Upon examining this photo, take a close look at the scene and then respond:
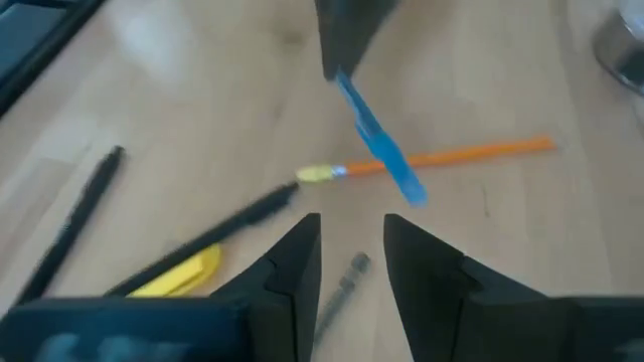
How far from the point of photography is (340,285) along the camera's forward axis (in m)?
0.194

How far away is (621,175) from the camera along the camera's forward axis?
23.0cm

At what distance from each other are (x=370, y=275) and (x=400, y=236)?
0.119m

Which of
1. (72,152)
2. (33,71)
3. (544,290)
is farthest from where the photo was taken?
(33,71)

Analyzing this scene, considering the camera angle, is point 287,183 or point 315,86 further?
point 315,86

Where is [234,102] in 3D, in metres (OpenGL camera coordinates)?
(-0.071, 0.065, -0.269)

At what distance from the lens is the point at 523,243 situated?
20.6 cm

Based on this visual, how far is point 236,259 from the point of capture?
0.666ft

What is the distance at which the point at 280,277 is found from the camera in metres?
0.064

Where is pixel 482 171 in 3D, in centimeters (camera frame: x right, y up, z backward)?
(11.7, 0.6, -23.3)

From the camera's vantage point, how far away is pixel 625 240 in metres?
0.206

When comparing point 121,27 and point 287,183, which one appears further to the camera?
point 121,27

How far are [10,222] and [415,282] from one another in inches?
10.63

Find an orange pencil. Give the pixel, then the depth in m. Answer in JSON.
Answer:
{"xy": [453, 155], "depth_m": 0.240}

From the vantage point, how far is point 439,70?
0.285m

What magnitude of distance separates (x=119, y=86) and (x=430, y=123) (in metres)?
0.267

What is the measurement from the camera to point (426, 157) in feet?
0.787

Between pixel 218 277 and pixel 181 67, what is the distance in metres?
0.197
